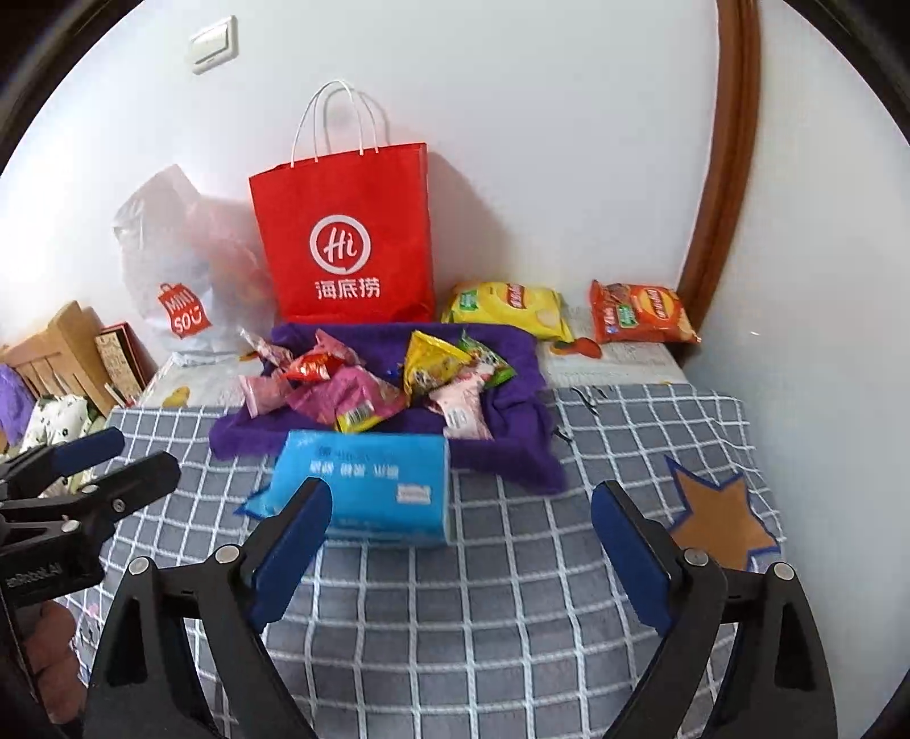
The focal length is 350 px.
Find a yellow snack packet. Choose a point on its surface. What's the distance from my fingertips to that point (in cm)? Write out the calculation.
Where the fingertips would meet: pixel (465, 484), depth ~ 12.9 cm
Yellow snack packet: pixel (532, 308), depth ~ 50.6 cm
Forward = object depth - fingertip depth = 50.6 - 12.9 = 37.7 cm
Right of the fingertips ~ 10.3 cm
Down from the fingertips ~ -15.3 cm
Straight-line distance = sqrt(forward**2 + right**2 + down**2) = sqrt(37.7**2 + 10.3**2 + (-15.3)**2) = 42.0 cm
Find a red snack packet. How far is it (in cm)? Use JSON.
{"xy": [624, 311], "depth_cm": 50.6}
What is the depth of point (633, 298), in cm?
52.2
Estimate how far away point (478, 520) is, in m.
0.305
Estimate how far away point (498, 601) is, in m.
0.247
